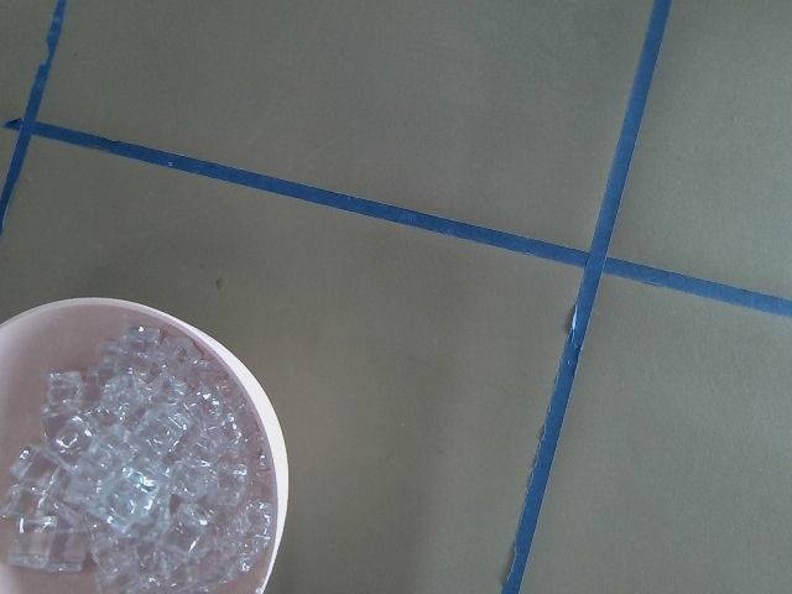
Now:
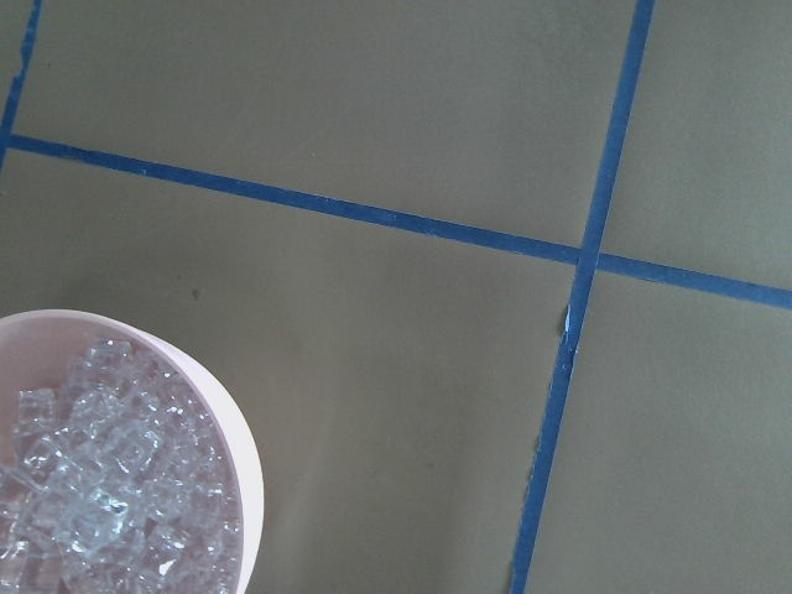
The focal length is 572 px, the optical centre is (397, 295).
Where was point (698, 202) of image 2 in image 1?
[699, 212]
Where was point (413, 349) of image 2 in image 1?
[428, 342]
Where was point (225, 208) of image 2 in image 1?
[250, 202]
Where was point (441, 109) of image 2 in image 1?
[460, 115]
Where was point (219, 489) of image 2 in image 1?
[243, 470]
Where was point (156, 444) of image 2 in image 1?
[185, 427]
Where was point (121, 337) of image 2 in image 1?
[153, 324]
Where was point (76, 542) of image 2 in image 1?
[110, 518]
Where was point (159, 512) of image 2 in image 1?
[187, 491]
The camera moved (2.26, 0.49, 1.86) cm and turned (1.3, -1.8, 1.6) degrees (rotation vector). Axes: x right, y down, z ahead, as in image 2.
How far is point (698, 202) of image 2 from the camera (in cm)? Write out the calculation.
In image 1: (699, 212)
Lens distortion: small
Without the rotation = (699, 212) rotated by (-1.3, 1.8, -1.6) degrees = (719, 215)
Shift in x = 719 - 698 = 21 px
Pixels from centre = 719 - 397 = 322 px
Depth = (focal length * move right - pixels from centre * move ahead) / shift = (572 * 2.26 - 322 * 1.86) / 21 = (1292.72 - 598.92) / 21 = 693.8 / 21 = 33.0 cm
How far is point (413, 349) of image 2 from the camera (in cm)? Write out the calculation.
In image 1: (428, 342)
Lens distortion: small
Without the rotation = (428, 342) rotated by (-1.3, 1.8, -1.6) degrees = (448, 354)
Shift in x = 448 - 413 = 35 px
Pixels from centre = 448 - 397 = 51 px
Depth = (focal length * move right - pixels from centre * move ahead) / shift = (572 * 2.26 - 51 * 1.86) / 35 = (1292.72 - 94.86) / 35 = 1197.86 / 35 = 34.2 cm
